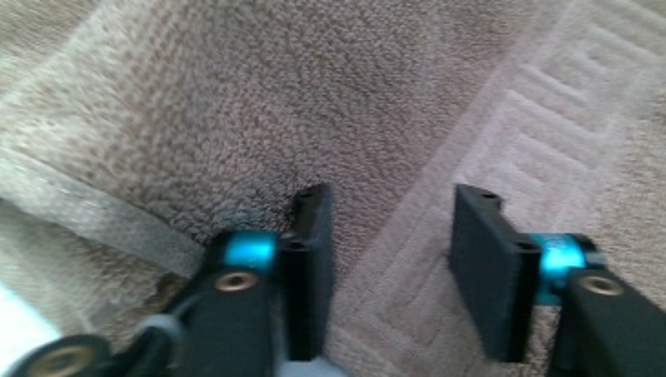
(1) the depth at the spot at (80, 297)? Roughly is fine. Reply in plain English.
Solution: From where the picture was taken, the spot at (80, 297) is about 9 centimeters away.
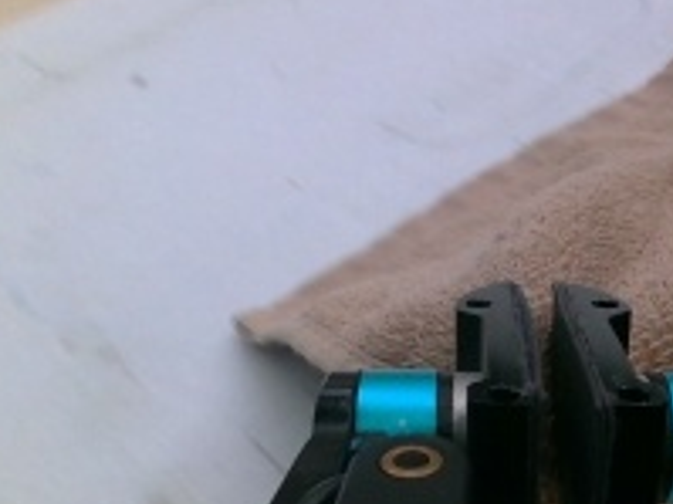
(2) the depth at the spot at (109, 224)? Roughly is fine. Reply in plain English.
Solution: From where the picture was taken, the spot at (109, 224) is about 27 centimeters away.
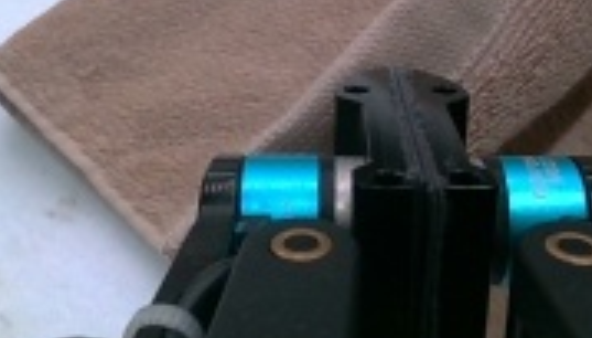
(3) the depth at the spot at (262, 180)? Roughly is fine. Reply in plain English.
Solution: From where the picture was taken, the spot at (262, 180) is about 9 centimeters away.
